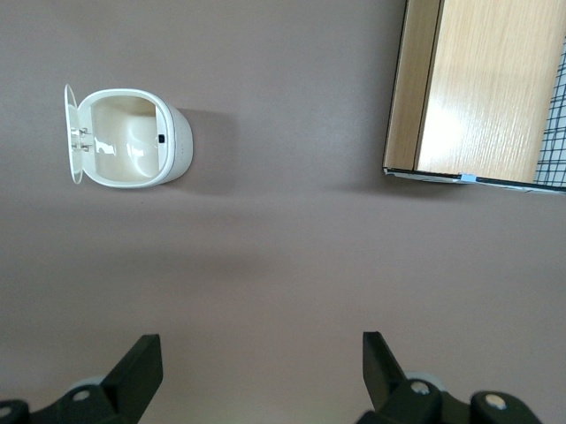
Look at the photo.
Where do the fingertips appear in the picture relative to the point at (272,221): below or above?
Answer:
The fingertips appear below the point at (272,221) in the picture.
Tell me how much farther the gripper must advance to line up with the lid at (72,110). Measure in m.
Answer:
0.288 m more.
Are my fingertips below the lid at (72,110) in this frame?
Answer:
Yes.
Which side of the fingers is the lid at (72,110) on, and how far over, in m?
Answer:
Estimate: 0.262 m to the left.
